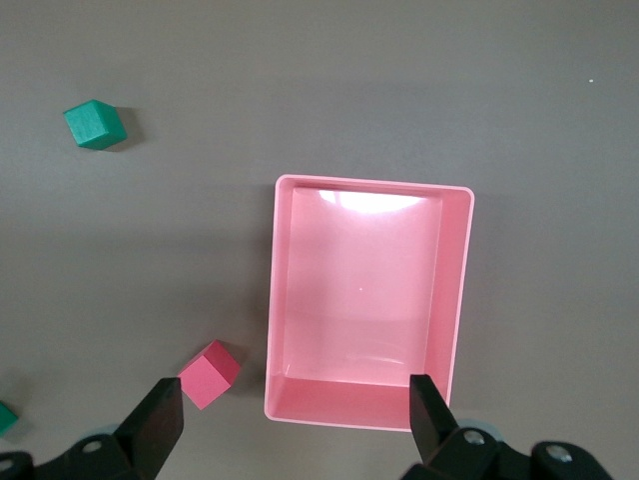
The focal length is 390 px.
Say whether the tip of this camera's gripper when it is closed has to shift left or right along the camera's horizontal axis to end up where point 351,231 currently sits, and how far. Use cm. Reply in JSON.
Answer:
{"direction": "right", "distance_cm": 5.5}

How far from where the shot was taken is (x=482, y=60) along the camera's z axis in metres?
0.531

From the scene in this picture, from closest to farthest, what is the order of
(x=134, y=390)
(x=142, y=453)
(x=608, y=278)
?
1. (x=142, y=453)
2. (x=608, y=278)
3. (x=134, y=390)

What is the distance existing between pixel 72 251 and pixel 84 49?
297 mm

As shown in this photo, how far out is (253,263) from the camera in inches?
22.92

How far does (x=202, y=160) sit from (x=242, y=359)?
0.309 meters

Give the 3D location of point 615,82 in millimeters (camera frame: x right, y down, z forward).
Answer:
(405, -219, 528)

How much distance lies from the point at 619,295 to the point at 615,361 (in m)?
0.103

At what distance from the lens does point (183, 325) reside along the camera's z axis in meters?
0.599

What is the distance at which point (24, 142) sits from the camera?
57.1cm

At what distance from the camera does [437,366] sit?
20.99 inches

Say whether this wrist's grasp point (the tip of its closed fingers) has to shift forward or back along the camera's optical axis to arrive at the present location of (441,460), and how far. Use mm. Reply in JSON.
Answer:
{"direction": "back", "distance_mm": 69}

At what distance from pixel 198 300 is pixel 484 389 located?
1.518ft

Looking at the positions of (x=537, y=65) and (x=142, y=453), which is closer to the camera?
(x=142, y=453)

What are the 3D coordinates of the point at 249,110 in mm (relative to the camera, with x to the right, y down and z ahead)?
(-104, -188, 553)

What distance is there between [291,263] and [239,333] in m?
0.138

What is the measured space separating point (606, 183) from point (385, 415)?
452mm

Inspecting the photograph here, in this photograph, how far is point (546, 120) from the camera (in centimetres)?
53.8

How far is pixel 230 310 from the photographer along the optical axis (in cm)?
59.3

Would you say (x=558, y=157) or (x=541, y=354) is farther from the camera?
(x=541, y=354)

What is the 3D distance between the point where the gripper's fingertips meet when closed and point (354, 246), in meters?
0.414

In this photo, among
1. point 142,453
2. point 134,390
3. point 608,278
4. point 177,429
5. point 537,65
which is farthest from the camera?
point 134,390

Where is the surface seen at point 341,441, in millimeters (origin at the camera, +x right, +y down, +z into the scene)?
(32, 319, 614)

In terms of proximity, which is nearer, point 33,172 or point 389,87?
point 389,87

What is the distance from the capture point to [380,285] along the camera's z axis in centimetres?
57.6

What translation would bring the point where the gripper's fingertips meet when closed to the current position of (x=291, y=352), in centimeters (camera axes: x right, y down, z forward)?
(-3.7, 11.1, 43.3)

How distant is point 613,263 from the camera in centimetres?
56.0
